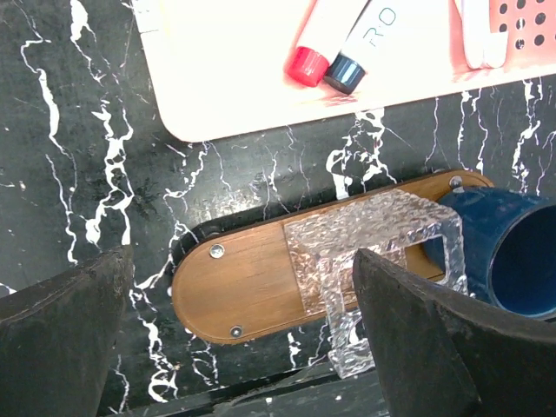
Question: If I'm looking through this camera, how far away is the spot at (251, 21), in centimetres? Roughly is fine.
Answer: Roughly 29 cm.

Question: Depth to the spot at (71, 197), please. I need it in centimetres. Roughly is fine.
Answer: Roughly 29 cm.

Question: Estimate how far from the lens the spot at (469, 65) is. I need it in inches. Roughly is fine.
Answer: Roughly 13 in.

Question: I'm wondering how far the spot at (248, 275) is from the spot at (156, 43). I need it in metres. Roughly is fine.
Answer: Roughly 0.19 m.

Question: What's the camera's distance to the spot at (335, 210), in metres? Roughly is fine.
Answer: Roughly 0.31 m.

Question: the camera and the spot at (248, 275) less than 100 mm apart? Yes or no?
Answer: No.

